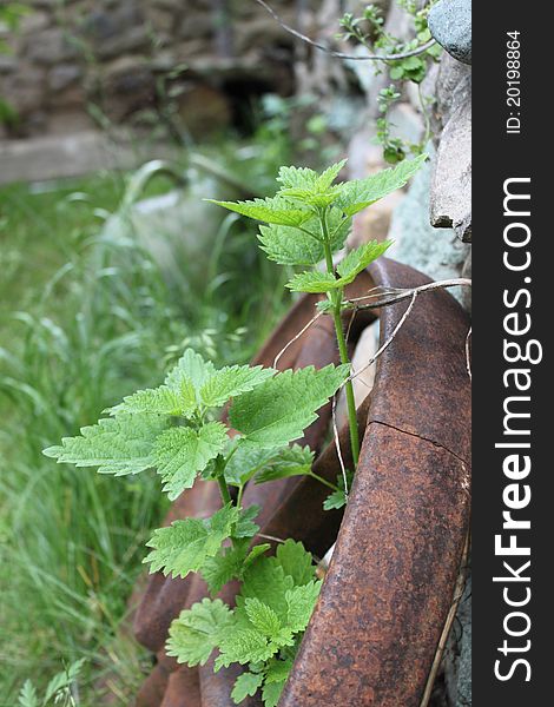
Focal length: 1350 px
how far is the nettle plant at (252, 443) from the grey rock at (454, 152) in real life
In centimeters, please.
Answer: ~17.8 centimetres
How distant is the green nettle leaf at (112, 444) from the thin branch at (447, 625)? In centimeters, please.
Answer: ~17.4 centimetres
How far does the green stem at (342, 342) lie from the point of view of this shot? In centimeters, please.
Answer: ~64.7 centimetres
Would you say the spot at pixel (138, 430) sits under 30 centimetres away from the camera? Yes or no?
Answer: no
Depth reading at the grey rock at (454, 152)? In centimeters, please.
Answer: ~67.1 centimetres
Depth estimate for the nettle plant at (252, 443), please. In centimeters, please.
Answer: ~62.6 centimetres
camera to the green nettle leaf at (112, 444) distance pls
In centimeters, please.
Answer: ~63.1 centimetres
